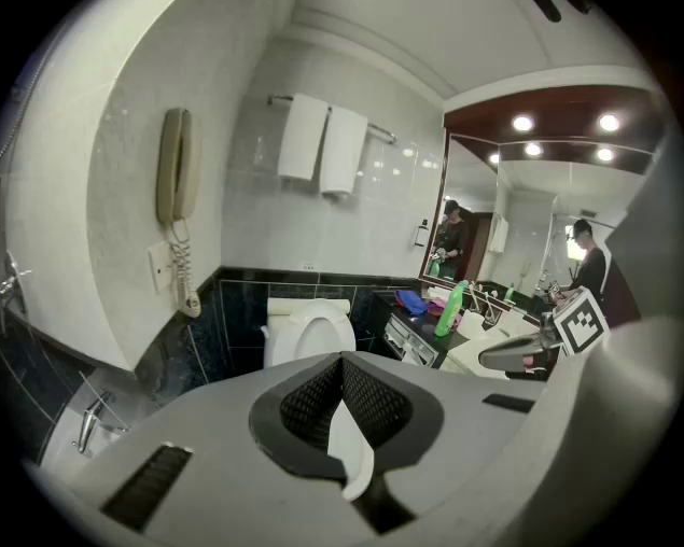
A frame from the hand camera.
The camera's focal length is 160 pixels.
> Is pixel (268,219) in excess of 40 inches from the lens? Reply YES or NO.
NO
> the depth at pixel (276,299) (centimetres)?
72.9 centimetres
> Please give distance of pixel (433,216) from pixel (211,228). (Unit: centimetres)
120.7 centimetres
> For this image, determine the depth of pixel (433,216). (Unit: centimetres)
97.0 centimetres
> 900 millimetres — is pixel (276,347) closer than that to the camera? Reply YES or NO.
YES
